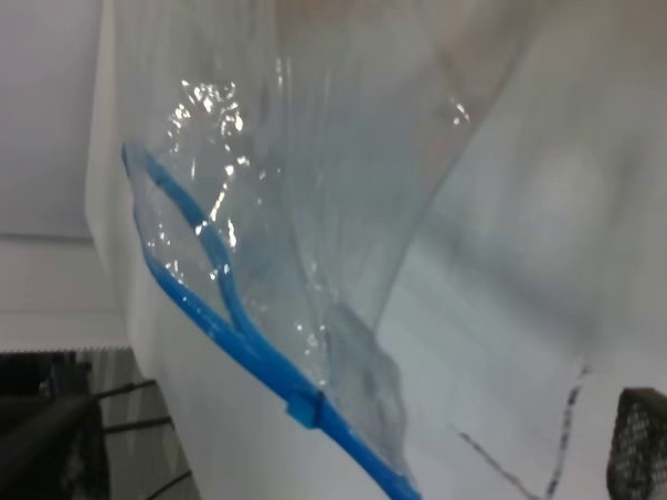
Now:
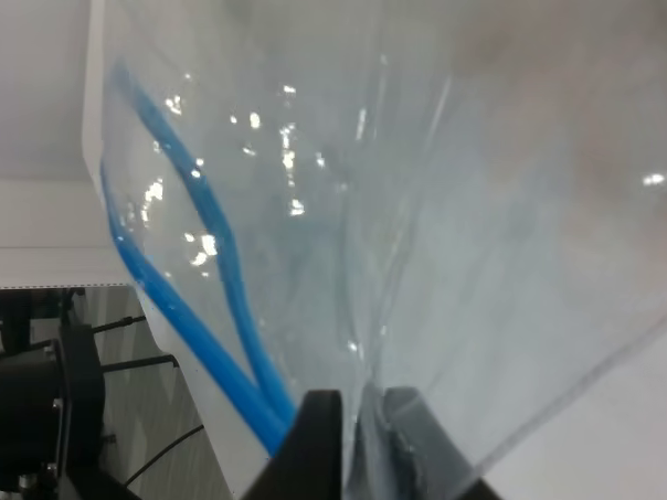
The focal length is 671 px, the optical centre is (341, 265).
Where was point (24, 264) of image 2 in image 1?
[30, 326]
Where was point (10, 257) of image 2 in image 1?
[16, 319]
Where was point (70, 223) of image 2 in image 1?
[74, 285]
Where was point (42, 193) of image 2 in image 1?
[49, 255]
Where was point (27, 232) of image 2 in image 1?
[33, 294]
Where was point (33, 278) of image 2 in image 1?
[38, 340]
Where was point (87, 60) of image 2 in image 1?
[91, 124]
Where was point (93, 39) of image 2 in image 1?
[96, 104]
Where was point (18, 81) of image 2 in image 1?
[27, 144]
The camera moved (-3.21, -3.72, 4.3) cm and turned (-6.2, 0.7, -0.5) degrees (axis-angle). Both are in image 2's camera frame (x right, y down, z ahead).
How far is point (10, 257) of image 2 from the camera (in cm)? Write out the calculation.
Same point in image 1: (16, 319)
Lens distortion: small
Without the rotation = (16, 319) rotated by (6.2, -0.7, 0.5) degrees = (7, 243)
Parallax in y = 243 - 257 = -14 px
Pixels from centre = 243 - 265 = -22 px
Depth = (focal length · move down - pixels from centre · move ahead) / parallax = (671 · (-3.72) - (-22) · 4.3) / (-14) = (-2496.12 - (-94.6)) / (-14) = -2401.52 / (-14) = 171.5 cm
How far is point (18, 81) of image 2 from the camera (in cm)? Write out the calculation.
Same point in image 1: (27, 144)
Lens distortion: small
Without the rotation = (27, 144) rotated by (6.2, -0.7, 0.5) degrees = (10, 63)
Parallax in y = 63 - 81 = -18 px
Pixels from centre = 63 - 265 = -202 px
Depth = (focal length · move down - pixels from centre · move ahead) / parallax = (671 · (-3.72) - (-202) · 4.3) / (-18) = (-2496.12 - (-868.6)) / (-18) = -1627.52 / (-18) = 90.4 cm
